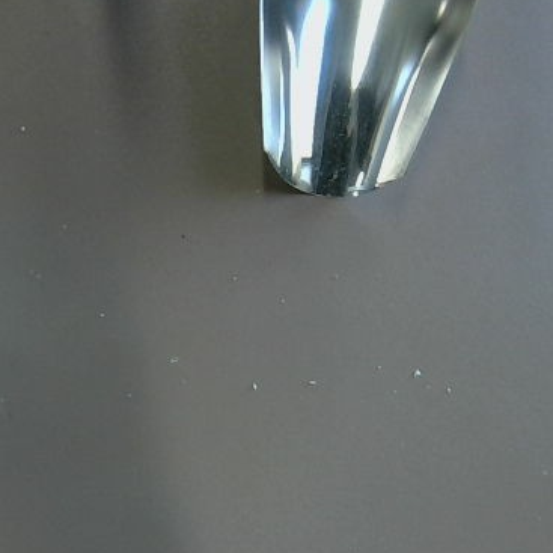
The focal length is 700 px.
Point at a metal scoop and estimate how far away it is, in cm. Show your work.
Position in the image: (366, 68)
Endpoints: (259, 82), (445, 82)
Size in the image = 445 - 259 = 186 px
Physical size ≈ 8.6 cm
Depth = focal length * physical size / size in the image = 700 * 8.6 / 186 = 32.4 cm
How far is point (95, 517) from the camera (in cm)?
35.8
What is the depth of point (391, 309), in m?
0.348
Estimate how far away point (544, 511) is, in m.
0.349
